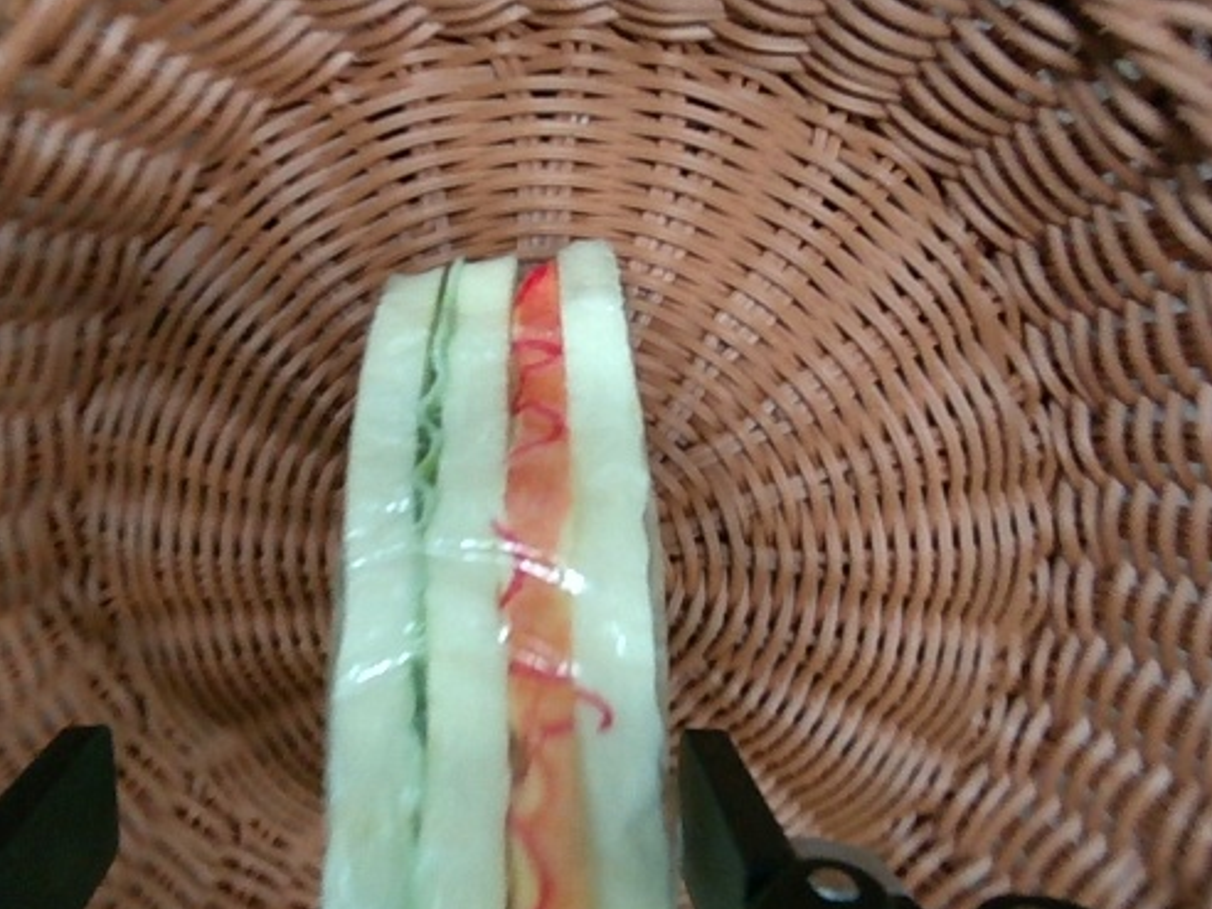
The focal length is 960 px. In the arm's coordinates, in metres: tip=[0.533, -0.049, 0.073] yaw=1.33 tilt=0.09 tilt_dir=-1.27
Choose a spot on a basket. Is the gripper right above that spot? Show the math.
Basket: pixel (892, 102)
Where the gripper would land: (403, 742)
Error right in the image: about 0.091 m
Error up in the image: about 0.109 m
Image right, in the arm's axes = (cos(yaw), sin(yaw)) = (cos(1.33), sin(1.33)) = (0.238, 0.971)
Image up, in the arm's axes = (-sin(yaw), cos(yaw)) = (-0.971, 0.238)
Move = error right * image right + error up * image up = 0.091 * (0.238, 0.971) + 0.109 * (-0.971, 0.238) = (-0.084, 0.114) m
Goal = tip + move = (0.533, -0.049) + (-0.084, 0.114) = (0.449, 0.065) m
Length of the move = sqrt((-0.084)^2 + 0.114^2) = 0.142 m
Lined up (within 0.02 m)? 0.142 >= 0.02, so no
